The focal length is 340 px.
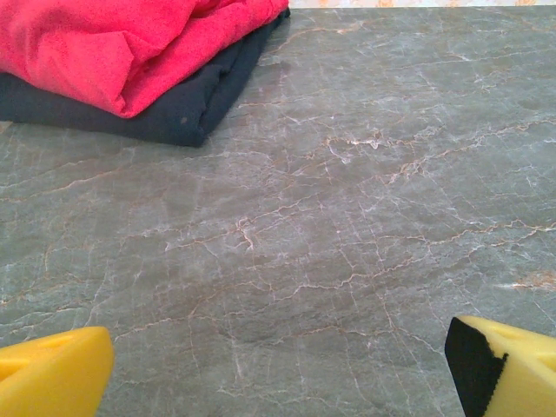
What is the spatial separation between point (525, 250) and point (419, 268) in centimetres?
5.7

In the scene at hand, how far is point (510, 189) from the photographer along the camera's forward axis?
20.1 centimetres

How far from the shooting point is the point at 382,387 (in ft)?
0.472

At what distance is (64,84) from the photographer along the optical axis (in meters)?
0.226

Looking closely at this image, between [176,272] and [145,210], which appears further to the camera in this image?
[145,210]

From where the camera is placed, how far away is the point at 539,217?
0.187m

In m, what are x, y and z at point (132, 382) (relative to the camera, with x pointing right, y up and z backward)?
(-0.064, -0.078, -0.153)

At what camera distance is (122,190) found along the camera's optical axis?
0.746 ft

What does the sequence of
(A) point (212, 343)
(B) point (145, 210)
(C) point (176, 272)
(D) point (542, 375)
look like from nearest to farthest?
(D) point (542, 375)
(A) point (212, 343)
(C) point (176, 272)
(B) point (145, 210)

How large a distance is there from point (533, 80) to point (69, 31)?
33.9 cm

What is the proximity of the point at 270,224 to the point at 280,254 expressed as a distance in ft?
0.068

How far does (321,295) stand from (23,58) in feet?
0.827

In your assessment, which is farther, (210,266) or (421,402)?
(210,266)

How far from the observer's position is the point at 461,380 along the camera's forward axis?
88 mm

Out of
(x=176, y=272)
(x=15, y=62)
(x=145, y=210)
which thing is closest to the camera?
(x=176, y=272)

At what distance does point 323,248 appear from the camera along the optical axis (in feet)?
0.615

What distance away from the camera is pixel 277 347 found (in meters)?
0.157

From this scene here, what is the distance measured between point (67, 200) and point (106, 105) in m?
0.068

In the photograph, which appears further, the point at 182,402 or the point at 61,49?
the point at 61,49

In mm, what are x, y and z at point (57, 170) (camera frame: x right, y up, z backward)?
(-156, 28, -245)

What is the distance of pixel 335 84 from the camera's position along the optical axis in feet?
0.919

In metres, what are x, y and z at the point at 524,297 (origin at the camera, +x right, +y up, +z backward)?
(0.120, -0.042, -0.162)

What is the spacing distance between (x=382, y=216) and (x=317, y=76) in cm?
15.1
